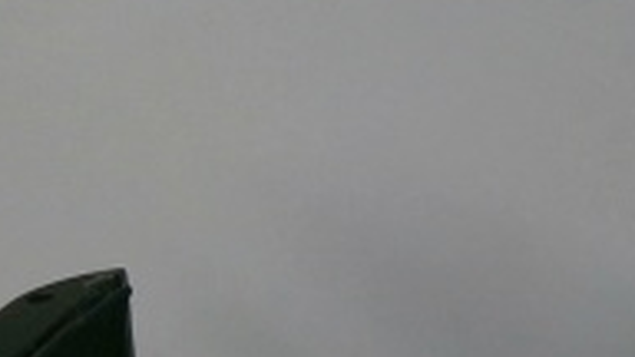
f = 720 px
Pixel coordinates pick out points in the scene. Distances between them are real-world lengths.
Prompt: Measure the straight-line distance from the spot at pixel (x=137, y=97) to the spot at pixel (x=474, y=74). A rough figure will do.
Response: about 10 cm

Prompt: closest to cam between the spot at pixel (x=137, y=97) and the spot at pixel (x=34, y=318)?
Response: the spot at pixel (x=34, y=318)

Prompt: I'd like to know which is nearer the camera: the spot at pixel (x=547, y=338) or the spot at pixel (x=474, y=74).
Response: the spot at pixel (x=547, y=338)

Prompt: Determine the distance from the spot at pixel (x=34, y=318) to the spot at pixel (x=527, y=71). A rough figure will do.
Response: about 16 cm

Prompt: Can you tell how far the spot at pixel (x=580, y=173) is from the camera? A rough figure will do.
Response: about 17 cm

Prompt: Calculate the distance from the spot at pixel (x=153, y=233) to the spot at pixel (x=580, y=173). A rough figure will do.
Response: about 11 cm

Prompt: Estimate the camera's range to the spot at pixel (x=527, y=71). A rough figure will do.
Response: about 20 cm

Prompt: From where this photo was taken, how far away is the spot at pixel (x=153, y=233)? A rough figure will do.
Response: about 18 cm

